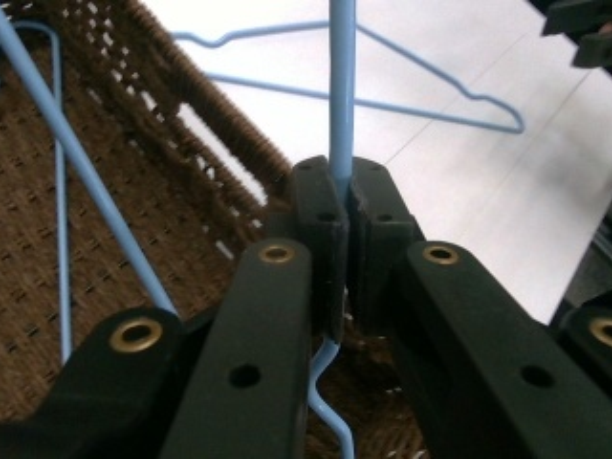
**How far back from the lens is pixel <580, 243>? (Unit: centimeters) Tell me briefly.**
That's 41.4 centimeters.

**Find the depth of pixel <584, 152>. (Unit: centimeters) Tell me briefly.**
It's roughly 47.0 centimeters from the lens.

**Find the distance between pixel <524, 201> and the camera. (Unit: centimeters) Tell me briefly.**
Depth: 41.0 centimeters.

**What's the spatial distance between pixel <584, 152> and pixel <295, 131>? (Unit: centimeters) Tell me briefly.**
34.8 centimeters or so.

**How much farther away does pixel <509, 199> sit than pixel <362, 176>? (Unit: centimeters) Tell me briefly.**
29.6 centimeters, approximately.

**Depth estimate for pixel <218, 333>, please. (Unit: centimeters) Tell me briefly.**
Estimated at 6.1 centimeters.

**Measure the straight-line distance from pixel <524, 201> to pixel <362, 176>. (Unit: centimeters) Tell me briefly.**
I get 36.4 centimeters.

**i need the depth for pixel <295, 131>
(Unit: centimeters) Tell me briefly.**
I'd say 35.3 centimeters.

